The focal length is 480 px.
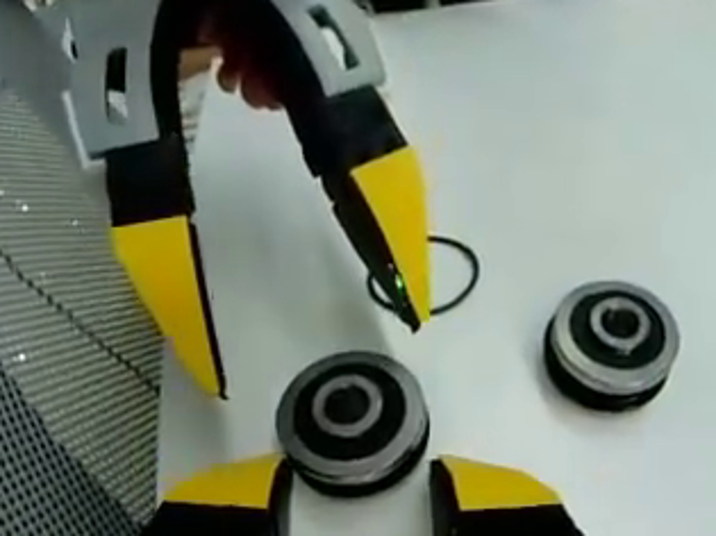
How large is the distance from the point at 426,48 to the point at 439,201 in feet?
0.767

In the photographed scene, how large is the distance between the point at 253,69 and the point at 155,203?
0.236ft

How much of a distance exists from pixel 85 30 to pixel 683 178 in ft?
0.879

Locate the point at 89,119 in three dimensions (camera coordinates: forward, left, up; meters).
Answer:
(0.113, 0.074, 0.039)

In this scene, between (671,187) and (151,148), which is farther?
(671,187)

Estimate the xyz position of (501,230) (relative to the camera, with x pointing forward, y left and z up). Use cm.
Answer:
(20.1, -6.2, 1.5)

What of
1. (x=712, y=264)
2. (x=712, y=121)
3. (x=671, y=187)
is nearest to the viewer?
(x=712, y=264)

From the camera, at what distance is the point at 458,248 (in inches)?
7.75

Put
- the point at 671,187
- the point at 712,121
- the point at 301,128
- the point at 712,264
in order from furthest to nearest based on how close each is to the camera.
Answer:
1. the point at 712,121
2. the point at 671,187
3. the point at 712,264
4. the point at 301,128

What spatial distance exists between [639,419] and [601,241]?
84 mm

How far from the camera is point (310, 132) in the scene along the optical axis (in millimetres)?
134

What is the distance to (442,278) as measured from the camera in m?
0.186

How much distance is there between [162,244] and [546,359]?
0.117 metres

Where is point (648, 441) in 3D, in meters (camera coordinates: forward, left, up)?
(0.119, -0.087, -0.055)

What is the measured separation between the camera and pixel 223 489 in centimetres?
9.3

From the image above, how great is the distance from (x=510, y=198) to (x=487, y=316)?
73mm

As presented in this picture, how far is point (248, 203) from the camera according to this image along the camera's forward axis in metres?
0.250

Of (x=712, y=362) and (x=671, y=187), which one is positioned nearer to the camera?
(x=712, y=362)

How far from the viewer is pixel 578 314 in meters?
0.138

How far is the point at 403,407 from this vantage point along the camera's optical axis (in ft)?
0.414

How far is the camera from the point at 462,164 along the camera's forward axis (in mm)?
243

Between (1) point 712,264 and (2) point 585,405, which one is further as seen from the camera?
(1) point 712,264

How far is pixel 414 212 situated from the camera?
131mm
